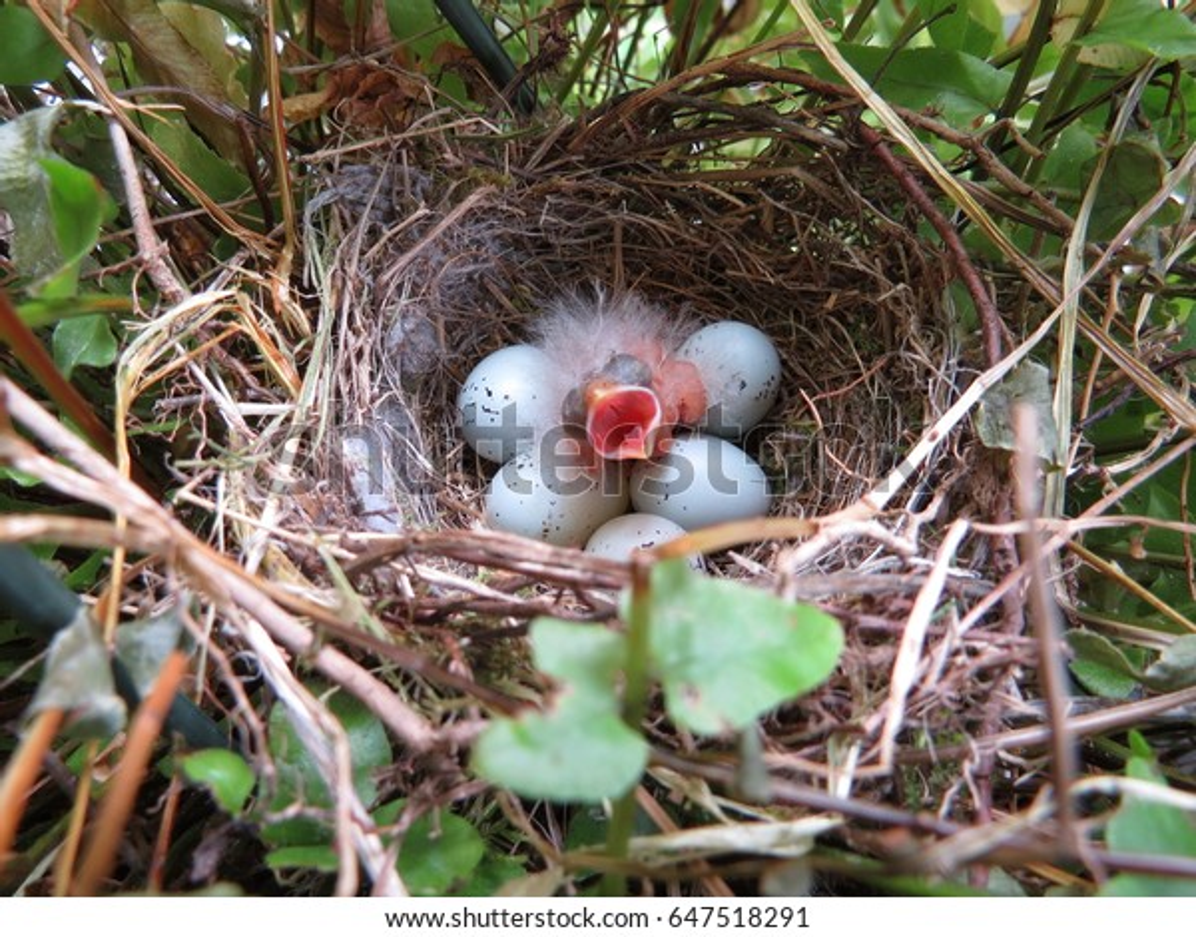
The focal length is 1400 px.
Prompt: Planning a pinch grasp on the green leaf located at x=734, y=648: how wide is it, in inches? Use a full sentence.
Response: Width-wise, the green leaf located at x=734, y=648 comes in at 0.6 in.

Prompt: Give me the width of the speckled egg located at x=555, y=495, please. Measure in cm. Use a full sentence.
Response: The width across the speckled egg located at x=555, y=495 works out to 1.4 cm.

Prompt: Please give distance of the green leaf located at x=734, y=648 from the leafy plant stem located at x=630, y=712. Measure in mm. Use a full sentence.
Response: The distance separating the green leaf located at x=734, y=648 and the leafy plant stem located at x=630, y=712 is roughly 10 mm.

